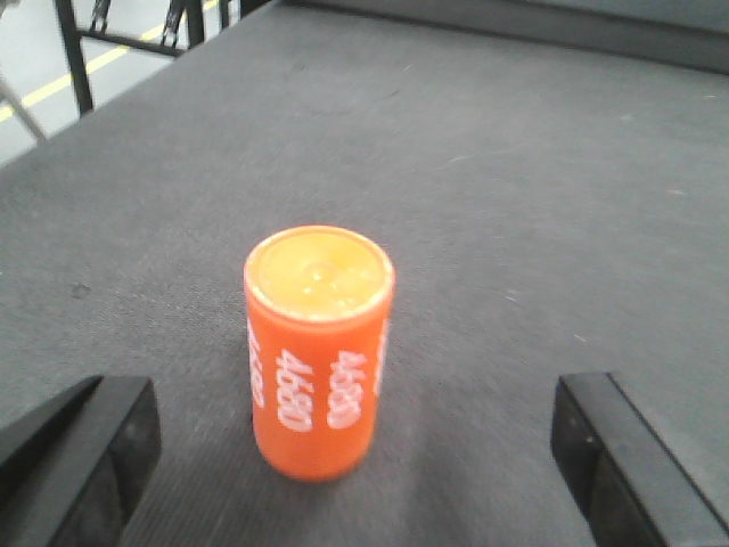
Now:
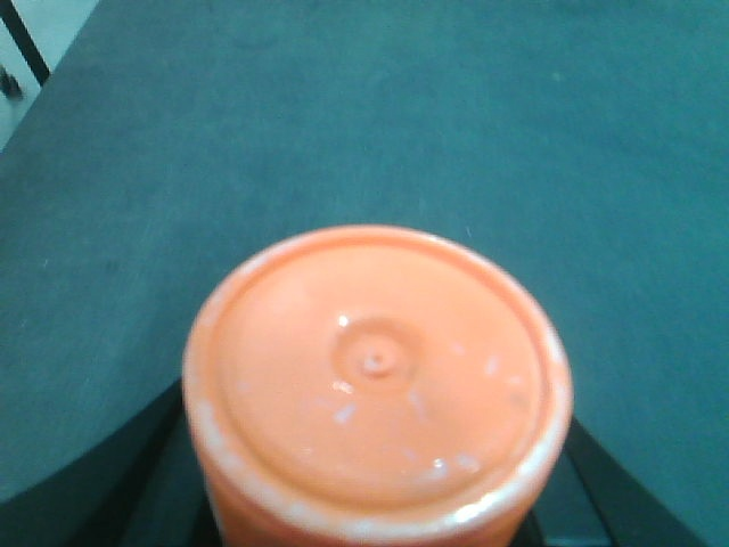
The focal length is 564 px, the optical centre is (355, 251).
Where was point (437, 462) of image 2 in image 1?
moved
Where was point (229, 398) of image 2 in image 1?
moved
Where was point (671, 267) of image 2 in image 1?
out of view
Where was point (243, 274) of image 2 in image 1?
moved
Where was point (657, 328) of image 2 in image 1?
out of view
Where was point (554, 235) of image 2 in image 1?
[639, 351]
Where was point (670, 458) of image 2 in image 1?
out of view
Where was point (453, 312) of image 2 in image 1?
moved
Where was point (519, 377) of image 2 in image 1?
moved
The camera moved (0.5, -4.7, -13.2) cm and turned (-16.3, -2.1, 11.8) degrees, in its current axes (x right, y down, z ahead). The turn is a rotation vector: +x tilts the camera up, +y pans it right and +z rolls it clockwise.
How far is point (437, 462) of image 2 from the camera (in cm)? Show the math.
Match in image 1: it moved, so can't triangulate
Estimated depth ≈ 6.9 cm
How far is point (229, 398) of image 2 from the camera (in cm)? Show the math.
Match in image 1: it moved, so can't triangulate
Estimated depth ≈ 7.3 cm
